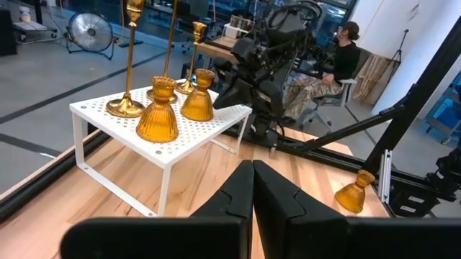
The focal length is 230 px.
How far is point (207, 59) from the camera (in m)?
1.94
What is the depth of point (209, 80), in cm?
49.2
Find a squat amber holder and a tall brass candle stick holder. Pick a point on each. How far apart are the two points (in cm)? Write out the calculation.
Squat amber holder: at (157, 126), depth ~ 38.3 cm
Tall brass candle stick holder: at (125, 108), depth ~ 43.0 cm
Difference in the image plane ~ 8.2 cm
Depth difference = 43.0 - 38.3 = 4.7 cm
Distance = sqrt(difference in the image plane**2 + depth difference**2) = sqrt(8.2**2 + 4.7**2) = 9.5 cm
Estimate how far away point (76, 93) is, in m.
2.40
